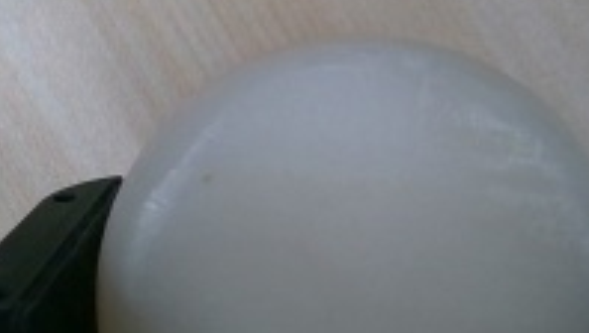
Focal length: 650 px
Given the point at (290, 37) and the point at (367, 325), the farther one from the lens is the point at (290, 37).
Relative to the camera, the point at (310, 126) sits at a depth of 7.1 centimetres.
Seen from the camera, the point at (7, 102) lies further off than the point at (394, 328) by about 5.5 centimetres.
In the real scene, the point at (7, 102) and the point at (367, 325) are separated by 9.0 centimetres, point to point.
The estimated depth of the point at (376, 251) from the camera is 7.1 centimetres.
The point at (346, 34) sits 12.4 centimetres from the camera.
distance from the point at (394, 328) to the point at (310, 126) is roughly 2.4 centimetres
